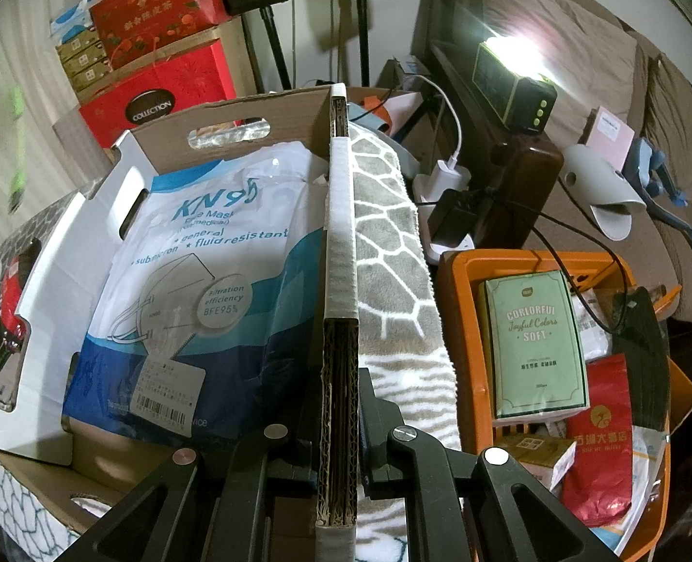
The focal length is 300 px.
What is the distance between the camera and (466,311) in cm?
21.9

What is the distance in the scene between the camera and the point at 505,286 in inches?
9.20

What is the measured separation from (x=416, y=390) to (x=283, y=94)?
199mm

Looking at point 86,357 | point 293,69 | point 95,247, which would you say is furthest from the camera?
point 293,69

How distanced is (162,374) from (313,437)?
0.078 metres

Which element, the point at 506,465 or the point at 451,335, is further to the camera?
the point at 451,335

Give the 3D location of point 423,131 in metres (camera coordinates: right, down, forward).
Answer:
(0.154, -0.296, 0.522)

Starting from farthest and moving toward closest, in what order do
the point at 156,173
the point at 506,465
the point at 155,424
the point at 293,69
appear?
the point at 293,69, the point at 156,173, the point at 155,424, the point at 506,465

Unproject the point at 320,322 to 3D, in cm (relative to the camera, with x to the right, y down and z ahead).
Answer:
(-1.0, 1.6, 11.3)

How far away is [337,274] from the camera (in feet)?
0.289

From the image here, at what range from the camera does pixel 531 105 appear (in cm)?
24.9

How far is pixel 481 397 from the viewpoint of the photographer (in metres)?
0.184

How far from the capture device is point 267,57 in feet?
2.298

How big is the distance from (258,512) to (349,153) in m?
0.128

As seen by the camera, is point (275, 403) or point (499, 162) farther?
point (499, 162)

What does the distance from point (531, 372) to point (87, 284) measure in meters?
0.319

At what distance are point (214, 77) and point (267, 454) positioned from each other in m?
0.588

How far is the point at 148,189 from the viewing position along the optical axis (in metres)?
0.205

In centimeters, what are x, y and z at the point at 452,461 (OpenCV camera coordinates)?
(3.0, 4.9, 6.7)

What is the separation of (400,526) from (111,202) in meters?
0.265

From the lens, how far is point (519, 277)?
232 mm

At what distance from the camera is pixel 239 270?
133 millimetres

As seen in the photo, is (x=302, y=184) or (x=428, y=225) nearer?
(x=302, y=184)
